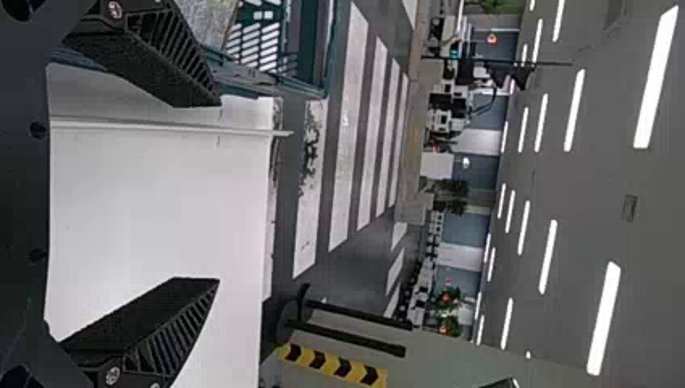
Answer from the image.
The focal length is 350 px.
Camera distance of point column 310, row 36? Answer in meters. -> 0.402 meters.
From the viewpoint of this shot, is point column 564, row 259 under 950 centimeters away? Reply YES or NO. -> YES.
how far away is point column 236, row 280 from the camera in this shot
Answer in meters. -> 0.564 meters.
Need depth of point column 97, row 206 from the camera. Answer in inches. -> 13.0 inches.
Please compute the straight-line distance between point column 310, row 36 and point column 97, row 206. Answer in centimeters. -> 28.5 centimeters.
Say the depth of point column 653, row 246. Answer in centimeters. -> 289.9 centimeters.
